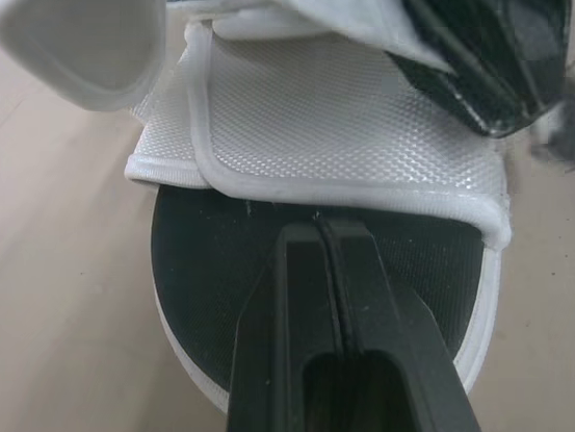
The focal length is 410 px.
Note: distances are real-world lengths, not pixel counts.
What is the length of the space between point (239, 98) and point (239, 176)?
0.028 metres

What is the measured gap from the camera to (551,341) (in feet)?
0.281

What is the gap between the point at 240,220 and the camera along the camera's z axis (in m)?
0.107

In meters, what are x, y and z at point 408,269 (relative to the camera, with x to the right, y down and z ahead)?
(0.026, 0.011, 0.088)

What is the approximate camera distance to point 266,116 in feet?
0.364

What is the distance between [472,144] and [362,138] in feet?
0.083

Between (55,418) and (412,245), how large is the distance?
0.094 m

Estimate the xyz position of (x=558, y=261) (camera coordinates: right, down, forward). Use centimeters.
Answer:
(6.1, 1.0, 9.2)

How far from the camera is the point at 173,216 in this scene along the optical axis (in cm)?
11.9

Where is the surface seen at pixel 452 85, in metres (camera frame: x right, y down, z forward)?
(0.025, -0.020, 0.061)

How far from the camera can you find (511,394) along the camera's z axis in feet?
0.269

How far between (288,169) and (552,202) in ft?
0.209

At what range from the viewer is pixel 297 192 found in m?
0.094

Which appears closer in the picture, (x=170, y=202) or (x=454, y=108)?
(x=454, y=108)

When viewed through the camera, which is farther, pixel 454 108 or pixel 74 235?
pixel 74 235

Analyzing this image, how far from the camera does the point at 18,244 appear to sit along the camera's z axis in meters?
0.138

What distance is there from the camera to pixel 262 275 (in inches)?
2.64

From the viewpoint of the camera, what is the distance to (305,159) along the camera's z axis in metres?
0.098

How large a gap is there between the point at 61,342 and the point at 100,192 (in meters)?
0.051

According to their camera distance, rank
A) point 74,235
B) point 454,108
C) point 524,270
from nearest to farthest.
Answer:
point 454,108 < point 524,270 < point 74,235

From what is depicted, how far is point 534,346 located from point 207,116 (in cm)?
9.9

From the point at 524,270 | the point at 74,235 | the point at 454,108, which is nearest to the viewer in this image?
the point at 454,108
